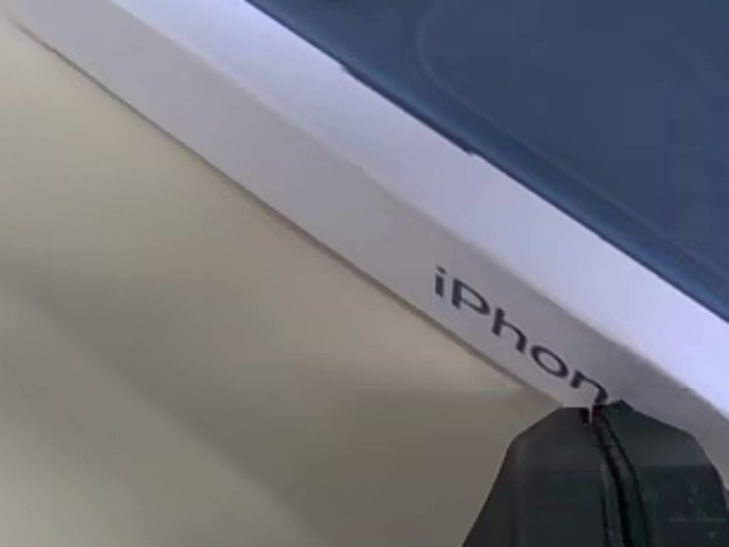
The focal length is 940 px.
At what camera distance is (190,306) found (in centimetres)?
11.2

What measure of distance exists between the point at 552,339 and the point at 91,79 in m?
0.07

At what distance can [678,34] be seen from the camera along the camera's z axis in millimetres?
93

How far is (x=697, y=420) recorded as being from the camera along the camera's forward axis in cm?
8.1

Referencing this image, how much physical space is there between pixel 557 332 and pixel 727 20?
0.04 metres

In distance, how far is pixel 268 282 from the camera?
0.11 meters

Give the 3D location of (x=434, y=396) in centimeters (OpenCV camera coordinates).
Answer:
(0.8, 1.4, 10.7)

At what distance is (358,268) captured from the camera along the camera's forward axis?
10.9 centimetres

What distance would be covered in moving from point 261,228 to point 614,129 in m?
0.05

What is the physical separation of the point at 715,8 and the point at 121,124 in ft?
0.23

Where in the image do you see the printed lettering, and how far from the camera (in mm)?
(512, 316), 89 mm

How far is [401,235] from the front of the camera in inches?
3.66

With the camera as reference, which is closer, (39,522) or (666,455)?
(666,455)

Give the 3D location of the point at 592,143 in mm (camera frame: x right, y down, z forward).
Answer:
(22, -12, 88)

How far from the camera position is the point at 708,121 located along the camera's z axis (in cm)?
8.9

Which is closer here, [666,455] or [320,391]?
[666,455]

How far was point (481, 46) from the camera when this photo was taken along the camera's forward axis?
0.09 meters

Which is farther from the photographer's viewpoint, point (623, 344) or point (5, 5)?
point (5, 5)
